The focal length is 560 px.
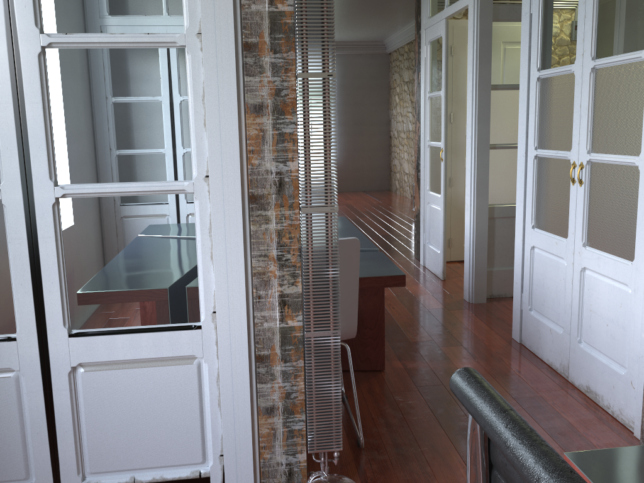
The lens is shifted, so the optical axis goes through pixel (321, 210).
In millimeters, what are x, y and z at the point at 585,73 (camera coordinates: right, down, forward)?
(1249, -651, 2642)

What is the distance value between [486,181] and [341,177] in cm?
754

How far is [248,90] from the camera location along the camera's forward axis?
164cm

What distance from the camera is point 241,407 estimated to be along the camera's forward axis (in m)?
1.79

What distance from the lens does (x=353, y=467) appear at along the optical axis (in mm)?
2205

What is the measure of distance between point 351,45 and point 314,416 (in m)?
10.1

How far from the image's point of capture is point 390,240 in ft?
21.5

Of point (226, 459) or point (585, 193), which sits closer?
point (226, 459)

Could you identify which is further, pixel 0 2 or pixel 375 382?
pixel 375 382

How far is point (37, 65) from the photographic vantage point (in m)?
1.58

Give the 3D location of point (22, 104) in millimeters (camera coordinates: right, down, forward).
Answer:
(-853, -302, 1589)

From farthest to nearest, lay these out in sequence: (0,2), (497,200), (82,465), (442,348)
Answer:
1. (497,200)
2. (442,348)
3. (82,465)
4. (0,2)

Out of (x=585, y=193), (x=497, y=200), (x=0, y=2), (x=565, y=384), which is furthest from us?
(x=497, y=200)

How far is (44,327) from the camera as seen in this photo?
1687mm

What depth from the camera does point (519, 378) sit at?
9.66ft

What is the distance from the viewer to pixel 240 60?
1.65m

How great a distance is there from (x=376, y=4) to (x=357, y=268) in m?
6.36

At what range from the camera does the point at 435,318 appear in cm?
388

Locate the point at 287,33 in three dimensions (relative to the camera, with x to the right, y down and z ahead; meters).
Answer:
(-0.10, -0.52, 1.63)

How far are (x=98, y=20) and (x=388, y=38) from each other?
381 inches

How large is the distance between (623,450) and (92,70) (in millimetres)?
1597

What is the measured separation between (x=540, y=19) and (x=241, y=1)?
205 centimetres

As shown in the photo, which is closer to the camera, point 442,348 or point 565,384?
point 565,384
